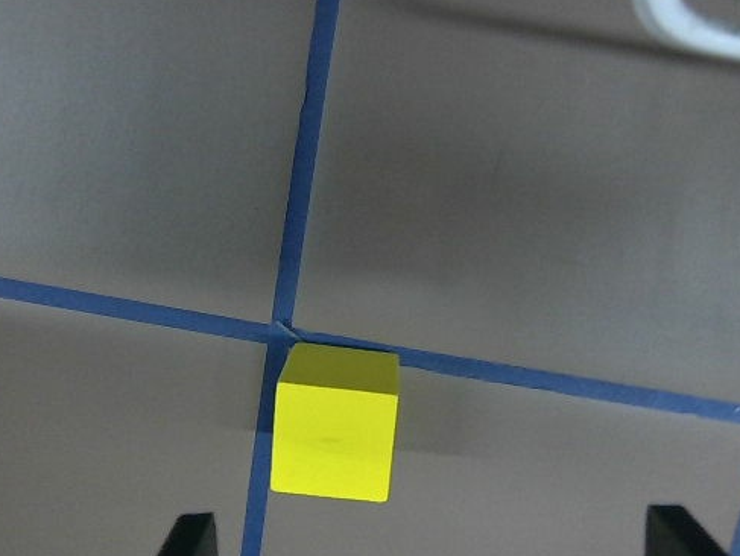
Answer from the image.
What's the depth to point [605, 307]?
12.2 in
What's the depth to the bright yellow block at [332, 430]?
11.6 in
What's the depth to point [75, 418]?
13.1 in
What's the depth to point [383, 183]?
11.9 in
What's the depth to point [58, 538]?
13.9 in
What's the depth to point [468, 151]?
11.7 in
